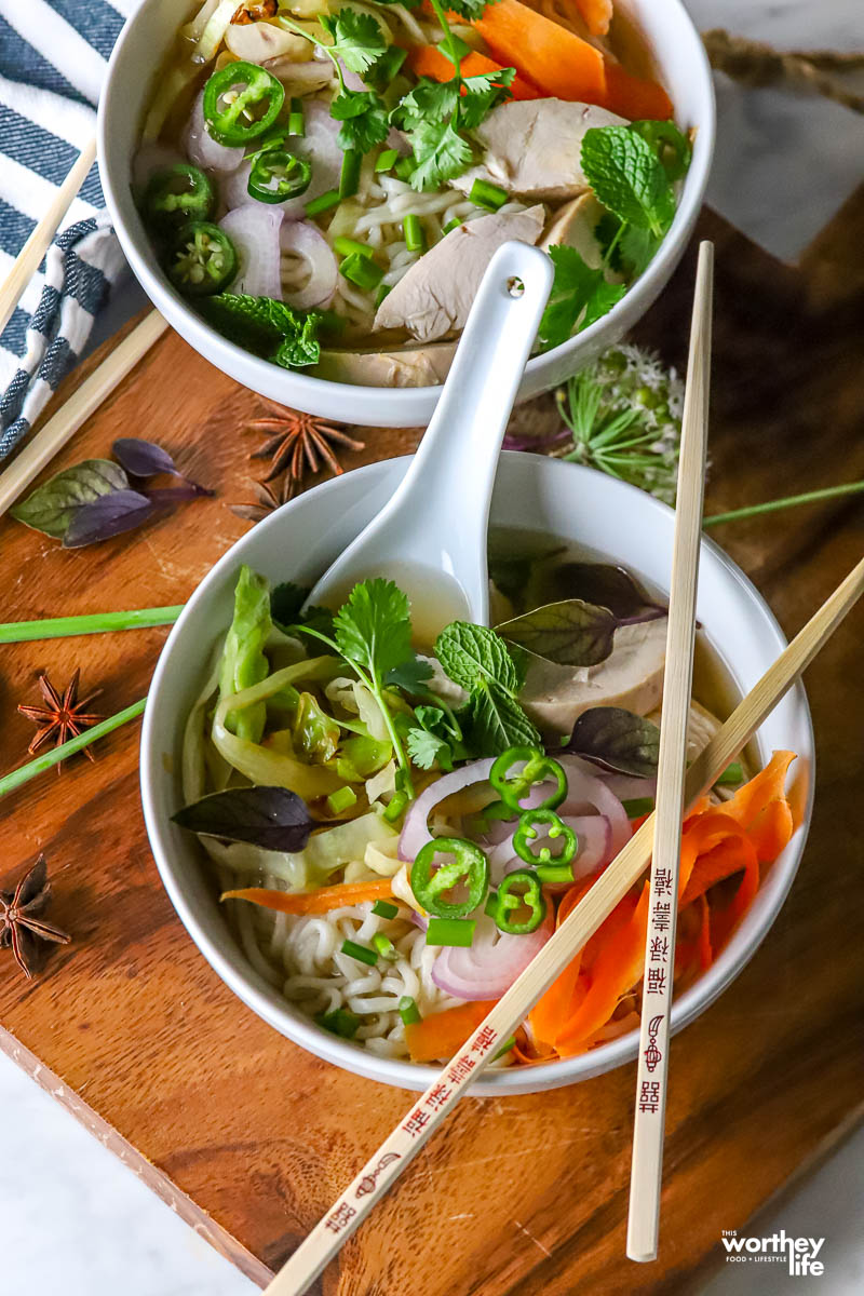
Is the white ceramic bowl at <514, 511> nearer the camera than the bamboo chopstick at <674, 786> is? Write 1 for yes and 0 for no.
0
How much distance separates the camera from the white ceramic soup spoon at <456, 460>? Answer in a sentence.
The range from the camera to the white ceramic soup spoon at <456, 460> is 43.4 cm.
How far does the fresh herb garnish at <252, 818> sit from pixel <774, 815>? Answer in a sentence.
The distance separating pixel <774, 815> and the fresh herb garnish at <252, 818> is roughly 12.0 cm.
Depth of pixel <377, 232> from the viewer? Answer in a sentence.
In this image, the depth of pixel <377, 232> is roughly 46.1 cm.
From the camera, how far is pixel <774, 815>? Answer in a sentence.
The photo places pixel <774, 815> at a depth of 40.1 cm.
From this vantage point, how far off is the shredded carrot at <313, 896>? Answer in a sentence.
Relative to the camera, the shredded carrot at <313, 896> sits at a depth of 41.5 cm.
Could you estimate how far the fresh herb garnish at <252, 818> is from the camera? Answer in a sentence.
In camera coordinates, the fresh herb garnish at <252, 818> has a depth of 40.5 cm.
